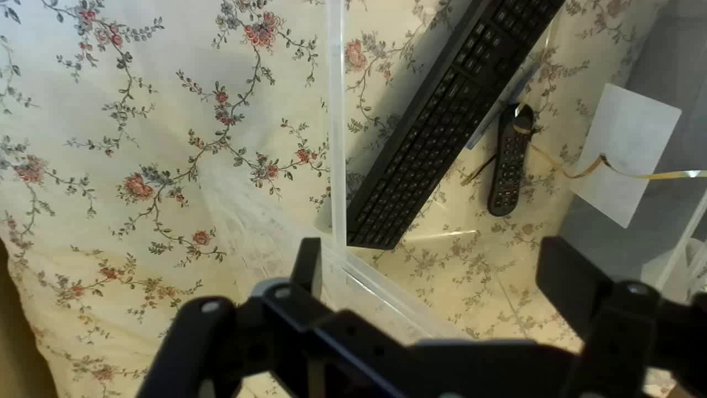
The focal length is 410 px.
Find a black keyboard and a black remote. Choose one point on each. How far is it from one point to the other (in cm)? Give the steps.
Black keyboard: at (442, 126), depth ≈ 57.6 cm
Black remote: at (508, 160), depth ≈ 62.5 cm
Offset across the image ≈ 12.1 cm
Depth offset = 62.5 − 57.6 = 4.9 cm
Distance = √(offset across the image² + depth offset²) = √(12.1² + 4.9²) = 13.1 cm
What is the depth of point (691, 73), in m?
0.56
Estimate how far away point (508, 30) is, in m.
0.52
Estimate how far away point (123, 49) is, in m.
0.45
